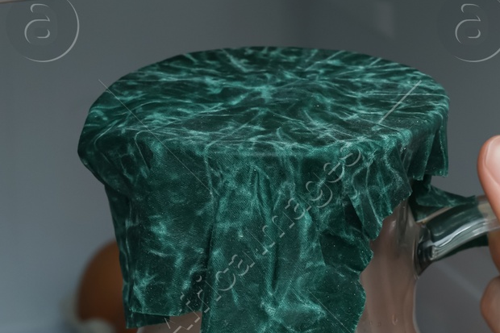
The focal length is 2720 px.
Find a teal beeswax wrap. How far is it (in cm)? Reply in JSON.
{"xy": [261, 189], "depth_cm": 84.7}
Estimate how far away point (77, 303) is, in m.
1.38
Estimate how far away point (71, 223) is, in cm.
138.4
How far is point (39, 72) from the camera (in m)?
1.34
